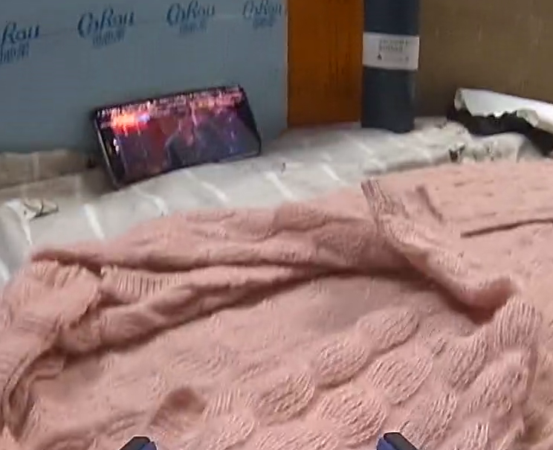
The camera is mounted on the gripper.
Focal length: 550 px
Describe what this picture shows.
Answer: A pink knitted garment lies spread out in front of a propped-up phone playing a video, with a pale blue printed board and a dark cylinder behind.
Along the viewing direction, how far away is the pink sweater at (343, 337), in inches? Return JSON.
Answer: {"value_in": 8.0}
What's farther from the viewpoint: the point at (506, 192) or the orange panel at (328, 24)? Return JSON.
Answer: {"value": "orange panel"}
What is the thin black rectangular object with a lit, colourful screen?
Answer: It is a smartphone.
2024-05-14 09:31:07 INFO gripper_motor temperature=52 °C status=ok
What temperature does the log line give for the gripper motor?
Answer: 52 °C
